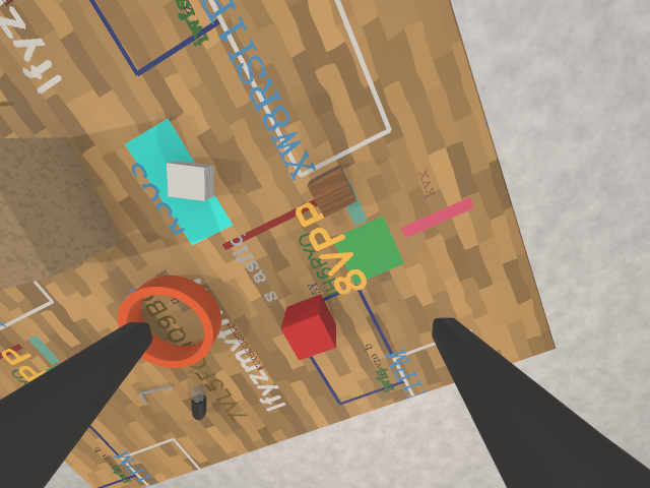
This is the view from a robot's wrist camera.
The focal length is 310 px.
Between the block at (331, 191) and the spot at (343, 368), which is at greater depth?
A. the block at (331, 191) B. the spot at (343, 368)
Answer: B. the spot at (343, 368)
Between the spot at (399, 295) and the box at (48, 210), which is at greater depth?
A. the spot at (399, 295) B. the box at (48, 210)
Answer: A. the spot at (399, 295)
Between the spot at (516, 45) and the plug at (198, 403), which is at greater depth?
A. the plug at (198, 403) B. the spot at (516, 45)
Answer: B. the spot at (516, 45)
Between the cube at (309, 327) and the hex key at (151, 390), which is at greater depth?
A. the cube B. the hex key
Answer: B. the hex key
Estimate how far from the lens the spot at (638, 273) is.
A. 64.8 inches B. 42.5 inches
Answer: B. 42.5 inches
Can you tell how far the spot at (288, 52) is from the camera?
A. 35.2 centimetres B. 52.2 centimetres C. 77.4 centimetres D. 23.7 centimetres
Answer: D. 23.7 centimetres
